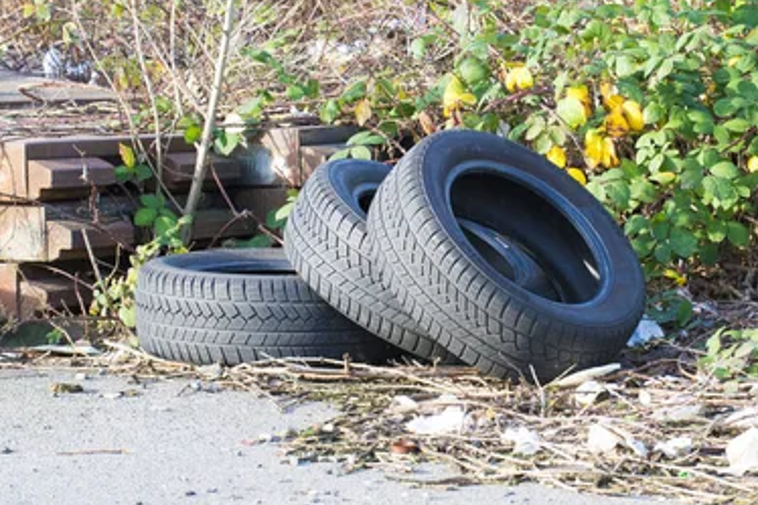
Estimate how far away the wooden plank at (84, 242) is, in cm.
1416.4
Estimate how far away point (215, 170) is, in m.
15.102
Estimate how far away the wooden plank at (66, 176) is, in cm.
1400.8
